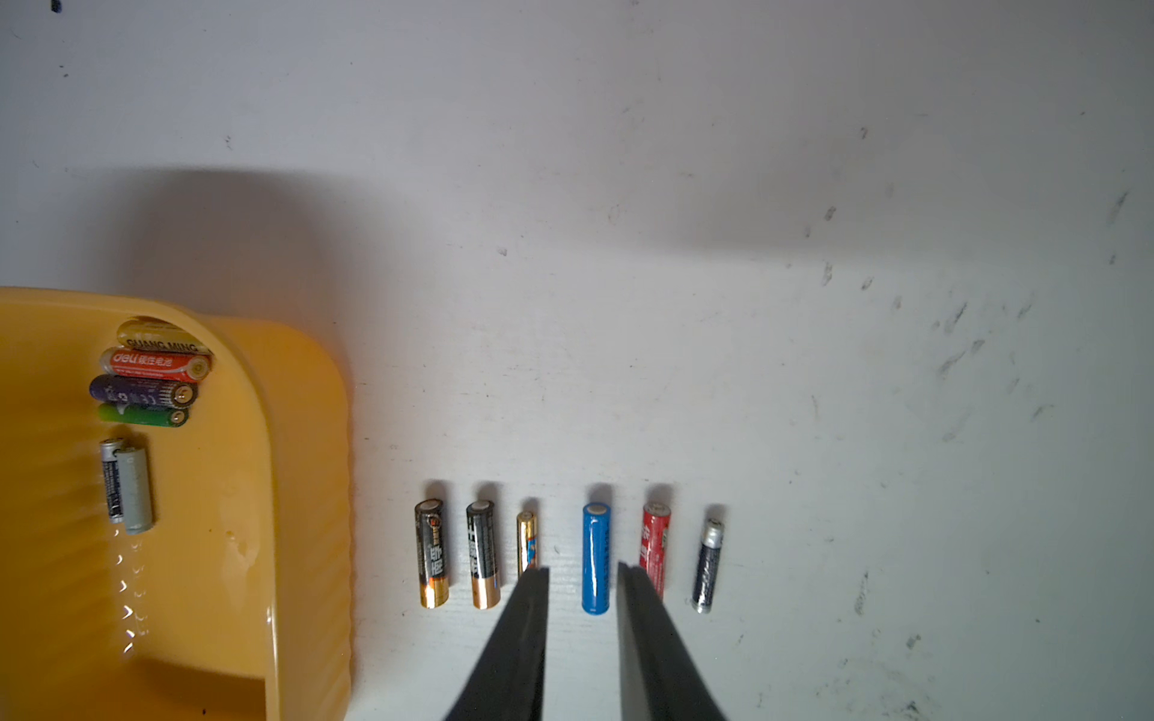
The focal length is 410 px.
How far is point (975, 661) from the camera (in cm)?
19.6
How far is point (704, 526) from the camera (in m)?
0.196
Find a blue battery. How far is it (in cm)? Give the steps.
Position in the image: (595, 529)
Edge pixels: (595, 614), (597, 503)
Span in the image = √((597 - 595)² + (614 - 503)²) = 111 px
Physical span ≈ 5.1 cm
Distance = focal length · physical span / span in the image = 410 · 5.1 / 111 = 18.8 cm
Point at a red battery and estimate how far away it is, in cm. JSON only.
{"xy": [655, 524], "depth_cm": 18.8}
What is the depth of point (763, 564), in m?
0.199
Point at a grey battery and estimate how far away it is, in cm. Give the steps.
Position in the image: (715, 529)
Edge pixels: (700, 613), (715, 519)
Span in the image = √((715 - 700)² + (613 - 519)²) = 95 px
Physical span ≈ 4.5 cm
Distance = focal length · physical span / span in the image = 410 · 4.5 / 95 = 19.4 cm
